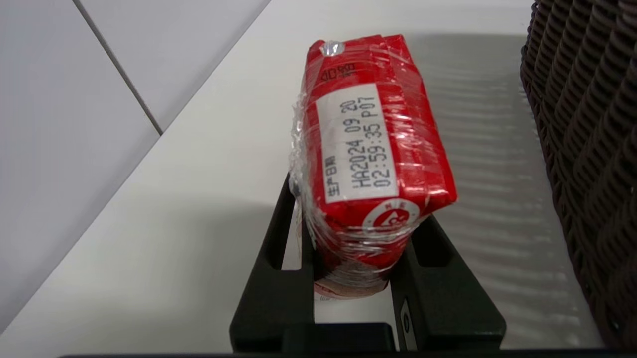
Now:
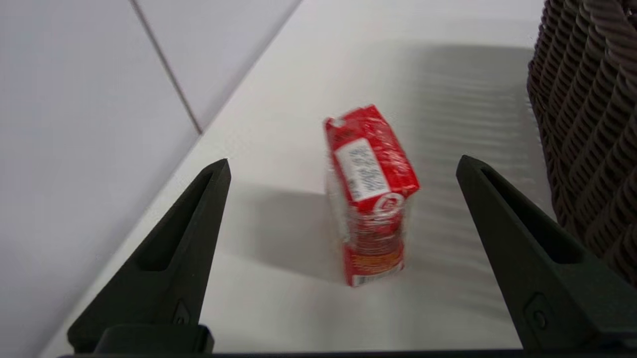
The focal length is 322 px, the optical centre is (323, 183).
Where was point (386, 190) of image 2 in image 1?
moved
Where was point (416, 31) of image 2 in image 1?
[400, 19]
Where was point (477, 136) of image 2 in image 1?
[467, 130]
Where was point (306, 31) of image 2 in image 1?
[282, 23]
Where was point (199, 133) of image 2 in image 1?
[159, 133]
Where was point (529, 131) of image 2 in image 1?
[525, 122]
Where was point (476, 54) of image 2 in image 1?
[464, 43]
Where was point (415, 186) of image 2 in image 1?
moved
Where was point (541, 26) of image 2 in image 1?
[535, 5]
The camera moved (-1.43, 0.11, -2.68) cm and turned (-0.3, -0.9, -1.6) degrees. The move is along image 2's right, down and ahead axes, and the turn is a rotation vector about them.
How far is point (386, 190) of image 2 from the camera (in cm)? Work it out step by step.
In image 1: it moved, so can't triangulate
Depth by eye ≈ 11.5 cm
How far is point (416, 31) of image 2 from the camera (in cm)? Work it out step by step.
In image 1: (400, 19)
Lens distortion: small
Without the rotation = (400, 19) rotated by (0.3, 0.9, 1.6) degrees = (410, 19)
Shift in y = 19 − 31 = -12 px
Pixels from centre = 19 − 183 = -164 px
Depth = (focal length × move down − pixels from centre × move ahead) ÷ shift = (322 × 0.11 − (-164) × (-2.68)) ÷ (-12) = (35.42 − 439.52) ÷ (-12) = -404.1 ÷ (-12) = 33.7 cm
